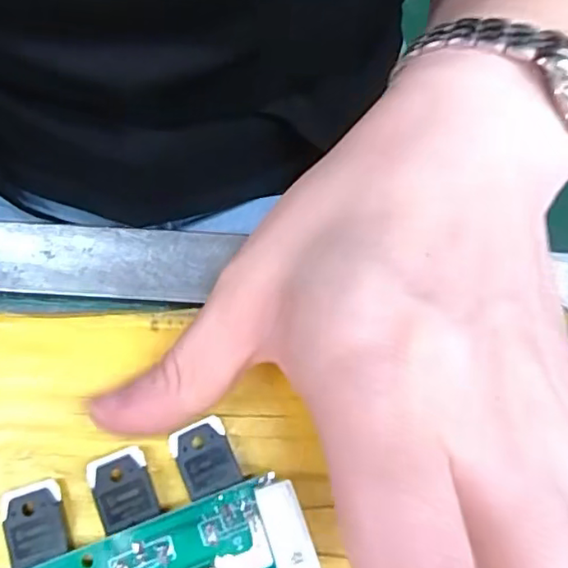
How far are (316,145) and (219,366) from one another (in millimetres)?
209

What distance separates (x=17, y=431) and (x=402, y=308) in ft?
0.375

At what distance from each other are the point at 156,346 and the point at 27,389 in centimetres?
3.9

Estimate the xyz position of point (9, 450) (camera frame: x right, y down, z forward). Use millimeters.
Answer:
(-78, 47, 164)

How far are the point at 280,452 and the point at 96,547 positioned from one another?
5.5 centimetres

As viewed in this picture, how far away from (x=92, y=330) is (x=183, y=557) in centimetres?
6.7

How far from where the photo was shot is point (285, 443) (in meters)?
0.175

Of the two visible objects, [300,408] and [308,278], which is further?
[300,408]

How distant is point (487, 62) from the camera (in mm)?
162

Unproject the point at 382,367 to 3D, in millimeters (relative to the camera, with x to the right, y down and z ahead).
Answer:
(19, 16, 121)

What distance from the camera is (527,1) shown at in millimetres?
255

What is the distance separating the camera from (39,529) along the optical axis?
0.506ft

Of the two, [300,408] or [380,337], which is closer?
[380,337]

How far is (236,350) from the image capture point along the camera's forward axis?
15.1 centimetres

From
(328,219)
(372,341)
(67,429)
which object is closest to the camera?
(372,341)

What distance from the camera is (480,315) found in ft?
0.437

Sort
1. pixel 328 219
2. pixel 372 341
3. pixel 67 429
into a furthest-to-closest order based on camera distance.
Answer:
pixel 67 429 → pixel 328 219 → pixel 372 341

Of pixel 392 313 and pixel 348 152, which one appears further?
pixel 348 152

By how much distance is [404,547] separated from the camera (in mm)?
108

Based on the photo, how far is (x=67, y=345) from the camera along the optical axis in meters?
0.174

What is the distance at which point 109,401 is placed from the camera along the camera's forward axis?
0.156 m

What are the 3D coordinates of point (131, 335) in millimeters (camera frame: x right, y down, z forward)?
(-46, 16, 176)

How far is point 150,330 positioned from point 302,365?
0.208 ft
